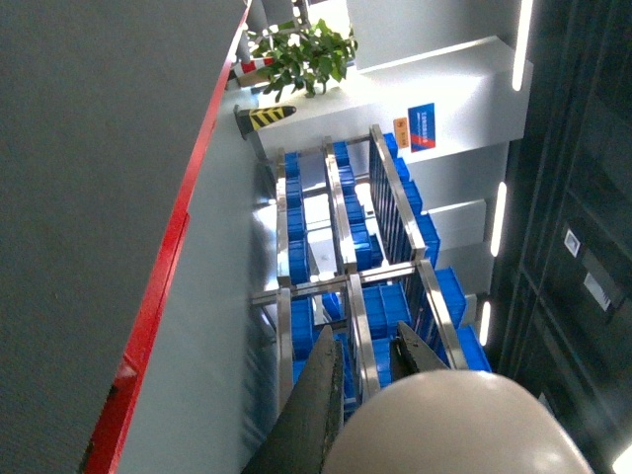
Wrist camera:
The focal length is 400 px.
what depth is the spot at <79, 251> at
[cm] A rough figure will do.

Depth: 29 cm.

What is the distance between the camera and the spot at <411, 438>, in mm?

Around 69 mm.

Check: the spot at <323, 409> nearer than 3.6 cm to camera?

no

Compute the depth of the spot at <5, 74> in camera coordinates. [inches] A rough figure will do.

Approximately 10 in.

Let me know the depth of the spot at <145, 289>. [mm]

That's 365 mm.

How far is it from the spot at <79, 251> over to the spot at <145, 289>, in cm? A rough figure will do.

Looks like 8 cm.

